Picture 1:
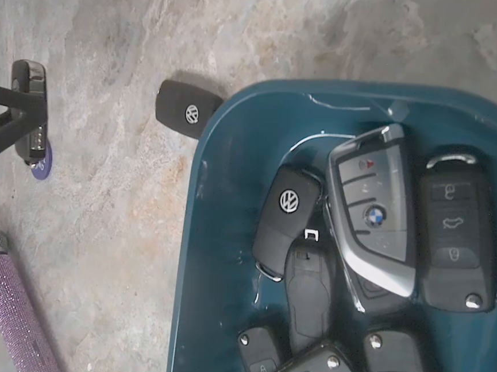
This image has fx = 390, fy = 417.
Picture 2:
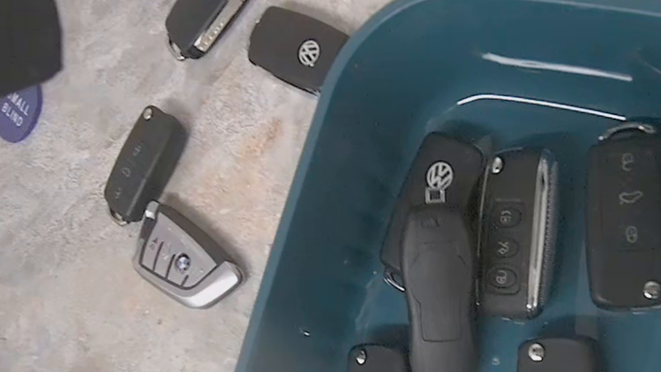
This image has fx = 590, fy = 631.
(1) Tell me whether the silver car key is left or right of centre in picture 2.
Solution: left
